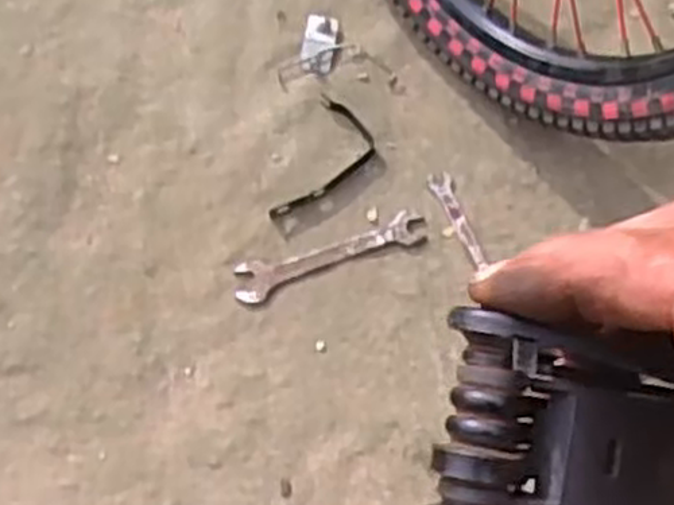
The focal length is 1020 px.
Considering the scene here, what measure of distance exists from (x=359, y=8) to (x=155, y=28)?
0.170 m

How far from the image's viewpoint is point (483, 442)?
0.197 metres

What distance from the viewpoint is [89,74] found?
830 millimetres

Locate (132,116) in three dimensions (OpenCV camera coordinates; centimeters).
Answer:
(-16.3, -10.9, 81.8)

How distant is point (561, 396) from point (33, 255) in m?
0.638

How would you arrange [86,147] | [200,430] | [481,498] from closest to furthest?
[481,498]
[200,430]
[86,147]

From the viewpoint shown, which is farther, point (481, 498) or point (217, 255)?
point (217, 255)

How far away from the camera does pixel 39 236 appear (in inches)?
30.89

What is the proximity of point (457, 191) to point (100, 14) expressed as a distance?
33.3cm

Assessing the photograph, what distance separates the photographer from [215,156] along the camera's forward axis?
0.803m

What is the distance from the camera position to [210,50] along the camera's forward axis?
83.7 centimetres

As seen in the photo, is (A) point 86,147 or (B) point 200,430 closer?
(B) point 200,430

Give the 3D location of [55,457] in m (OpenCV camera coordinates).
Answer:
(-0.198, 0.144, 0.718)

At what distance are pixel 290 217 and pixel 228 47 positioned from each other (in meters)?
0.159

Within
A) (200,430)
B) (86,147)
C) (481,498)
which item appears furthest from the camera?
(86,147)

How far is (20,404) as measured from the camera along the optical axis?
73.1 cm

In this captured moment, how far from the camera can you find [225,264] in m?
0.773

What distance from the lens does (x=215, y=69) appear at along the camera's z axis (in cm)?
83.1

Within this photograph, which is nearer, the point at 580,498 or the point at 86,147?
the point at 580,498

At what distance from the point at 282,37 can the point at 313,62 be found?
0.120ft

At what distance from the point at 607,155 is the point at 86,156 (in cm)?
40.9

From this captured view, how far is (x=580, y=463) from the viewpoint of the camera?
0.201m

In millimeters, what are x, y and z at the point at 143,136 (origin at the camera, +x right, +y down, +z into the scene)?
(-154, -92, 813)
